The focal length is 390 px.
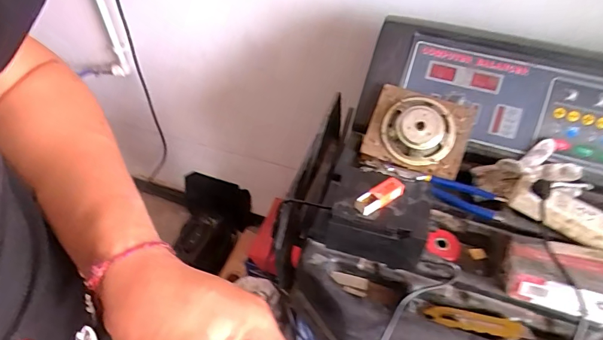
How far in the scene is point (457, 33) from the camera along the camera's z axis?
709 mm

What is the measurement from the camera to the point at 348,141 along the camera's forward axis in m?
0.749

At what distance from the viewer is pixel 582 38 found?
1097mm

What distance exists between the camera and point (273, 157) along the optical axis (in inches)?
53.17

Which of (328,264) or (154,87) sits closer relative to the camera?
(328,264)

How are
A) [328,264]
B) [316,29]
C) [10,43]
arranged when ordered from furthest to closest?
[316,29] → [328,264] → [10,43]

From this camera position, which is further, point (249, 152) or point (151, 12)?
point (249, 152)

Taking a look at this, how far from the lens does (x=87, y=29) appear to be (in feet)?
3.852

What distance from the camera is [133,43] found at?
3.770 feet

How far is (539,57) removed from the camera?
2.259 ft

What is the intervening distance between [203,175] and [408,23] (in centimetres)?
101.9

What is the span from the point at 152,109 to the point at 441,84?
96.2cm

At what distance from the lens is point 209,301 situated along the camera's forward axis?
22.0 cm

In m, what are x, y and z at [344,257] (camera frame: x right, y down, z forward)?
(0.068, 0.138, 0.617)

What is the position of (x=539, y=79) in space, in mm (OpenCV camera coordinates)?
(414, -157, 680)

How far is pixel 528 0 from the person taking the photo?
924 millimetres

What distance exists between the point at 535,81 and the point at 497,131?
106 millimetres

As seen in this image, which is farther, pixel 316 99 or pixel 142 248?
pixel 316 99

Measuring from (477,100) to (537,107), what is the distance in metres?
0.099

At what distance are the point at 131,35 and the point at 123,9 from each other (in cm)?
8.1

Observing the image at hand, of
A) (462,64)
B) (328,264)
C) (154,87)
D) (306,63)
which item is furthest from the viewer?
(154,87)

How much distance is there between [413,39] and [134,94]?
3.123 feet

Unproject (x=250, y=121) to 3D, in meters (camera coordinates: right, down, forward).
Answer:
(-0.176, -0.165, 1.341)
